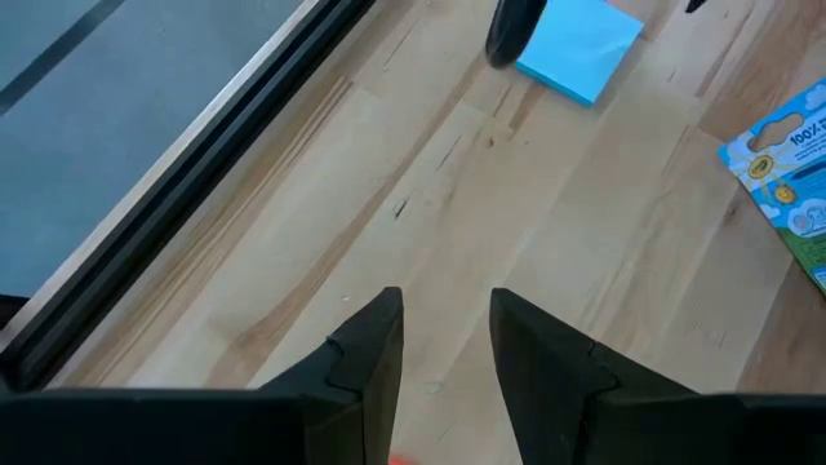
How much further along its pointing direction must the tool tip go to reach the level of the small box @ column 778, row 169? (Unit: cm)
Roughly 14 centimetres.
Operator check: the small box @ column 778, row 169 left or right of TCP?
Pretty sure it's right.
